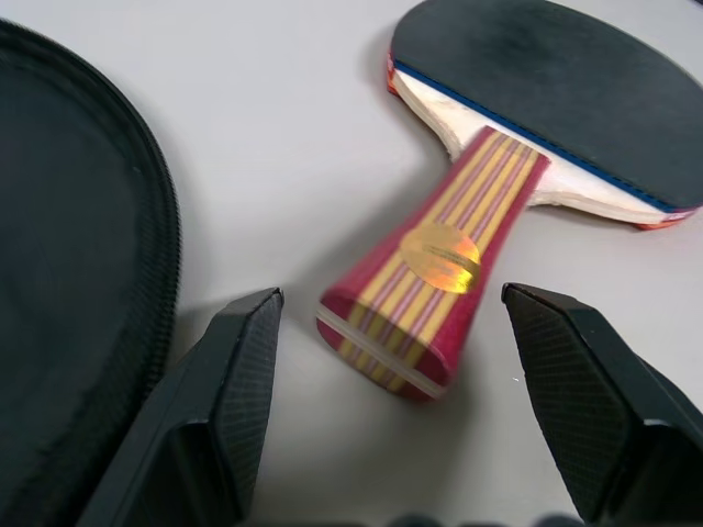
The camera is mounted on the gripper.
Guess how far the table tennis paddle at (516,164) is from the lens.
13.5 centimetres.

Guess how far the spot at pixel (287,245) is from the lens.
12.6 centimetres.

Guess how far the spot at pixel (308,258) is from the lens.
12.5 centimetres.

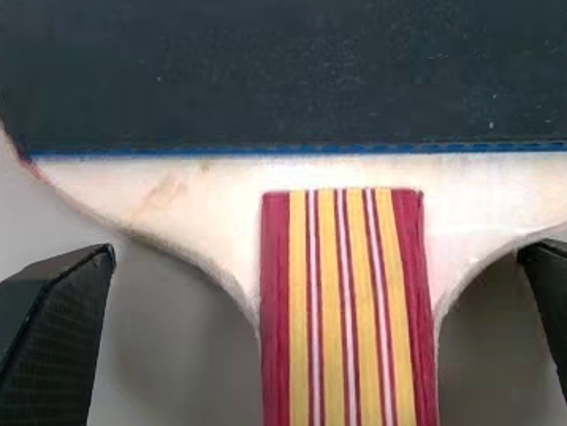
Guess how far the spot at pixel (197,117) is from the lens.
10.7 centimetres.

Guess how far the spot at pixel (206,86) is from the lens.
10.9 centimetres.

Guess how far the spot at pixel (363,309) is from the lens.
8.7 centimetres.

